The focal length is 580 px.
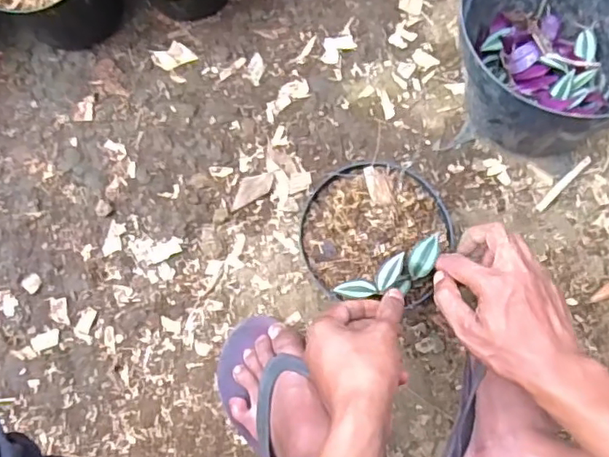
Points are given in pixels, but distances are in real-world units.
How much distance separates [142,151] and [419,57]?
35.0 cm

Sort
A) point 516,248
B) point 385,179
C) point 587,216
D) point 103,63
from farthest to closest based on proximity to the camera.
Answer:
1. point 103,63
2. point 587,216
3. point 385,179
4. point 516,248

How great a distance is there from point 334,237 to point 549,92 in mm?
287

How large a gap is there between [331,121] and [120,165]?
0.26 m

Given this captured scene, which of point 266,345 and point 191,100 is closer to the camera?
point 266,345

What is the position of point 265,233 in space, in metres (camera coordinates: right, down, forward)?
(-0.046, 0.007, 0.678)

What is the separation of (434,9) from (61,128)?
473 mm

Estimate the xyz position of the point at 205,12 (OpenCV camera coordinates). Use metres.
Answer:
(-0.123, -0.264, 0.739)

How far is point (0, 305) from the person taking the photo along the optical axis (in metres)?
0.67

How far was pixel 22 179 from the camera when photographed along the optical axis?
69.5 cm

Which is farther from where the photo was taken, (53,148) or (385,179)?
(53,148)

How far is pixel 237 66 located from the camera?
2.372 ft

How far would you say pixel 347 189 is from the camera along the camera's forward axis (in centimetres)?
58.4

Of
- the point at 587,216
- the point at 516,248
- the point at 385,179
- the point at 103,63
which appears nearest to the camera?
the point at 516,248

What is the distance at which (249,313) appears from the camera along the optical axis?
0.66 m

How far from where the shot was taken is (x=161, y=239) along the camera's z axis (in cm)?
67.7

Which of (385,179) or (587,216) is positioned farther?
(587,216)

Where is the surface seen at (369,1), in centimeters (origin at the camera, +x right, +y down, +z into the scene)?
(8.0, -27.7, 73.7)

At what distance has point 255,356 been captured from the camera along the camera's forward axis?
2.010ft

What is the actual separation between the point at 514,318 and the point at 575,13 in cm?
38.4

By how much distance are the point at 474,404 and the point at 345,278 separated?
18.1cm

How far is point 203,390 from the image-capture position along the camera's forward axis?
635mm

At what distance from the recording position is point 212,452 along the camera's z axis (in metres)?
0.62
